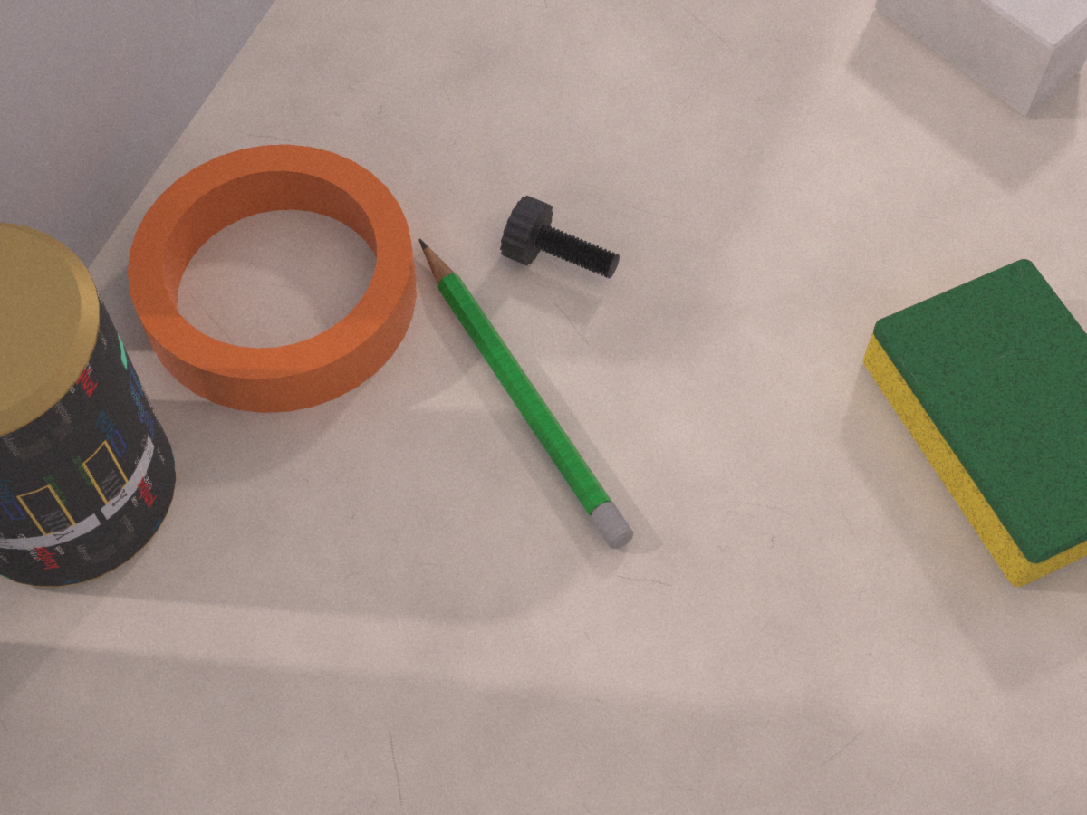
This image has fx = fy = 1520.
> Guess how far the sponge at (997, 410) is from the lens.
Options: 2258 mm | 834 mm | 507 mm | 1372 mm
507 mm
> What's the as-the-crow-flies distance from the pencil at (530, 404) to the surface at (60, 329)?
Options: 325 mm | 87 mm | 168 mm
168 mm
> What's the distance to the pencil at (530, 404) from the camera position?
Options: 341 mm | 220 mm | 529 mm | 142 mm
529 mm
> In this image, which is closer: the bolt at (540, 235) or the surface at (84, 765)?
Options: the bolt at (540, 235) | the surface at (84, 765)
the surface at (84, 765)
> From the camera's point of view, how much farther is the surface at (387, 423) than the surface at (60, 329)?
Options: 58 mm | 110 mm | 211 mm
110 mm
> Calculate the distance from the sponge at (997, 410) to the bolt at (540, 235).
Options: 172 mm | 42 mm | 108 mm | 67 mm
172 mm
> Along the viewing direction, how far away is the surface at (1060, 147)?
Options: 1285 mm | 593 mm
593 mm
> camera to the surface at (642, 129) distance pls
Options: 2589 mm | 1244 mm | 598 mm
598 mm
